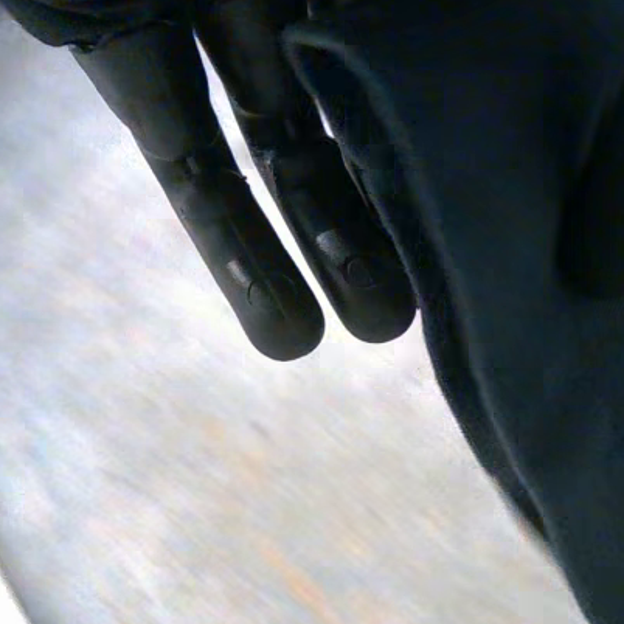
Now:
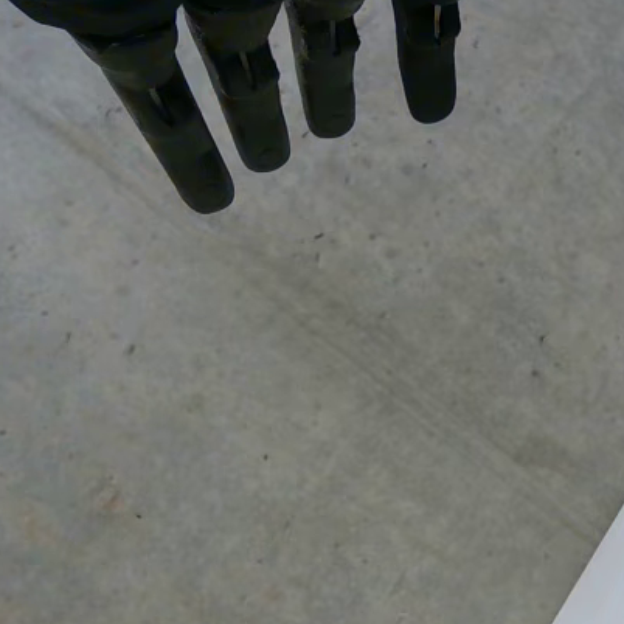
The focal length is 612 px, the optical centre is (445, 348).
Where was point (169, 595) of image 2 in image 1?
out of view
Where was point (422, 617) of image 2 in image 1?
out of view
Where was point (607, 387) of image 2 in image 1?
out of view
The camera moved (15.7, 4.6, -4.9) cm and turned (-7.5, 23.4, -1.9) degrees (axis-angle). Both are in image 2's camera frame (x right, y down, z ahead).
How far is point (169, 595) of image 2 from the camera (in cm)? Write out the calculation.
In image 1: out of view, so can't triangulate
Depth: about 54.6 cm
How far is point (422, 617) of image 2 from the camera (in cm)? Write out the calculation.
In image 1: out of view, so can't triangulate
Depth: about 57.4 cm
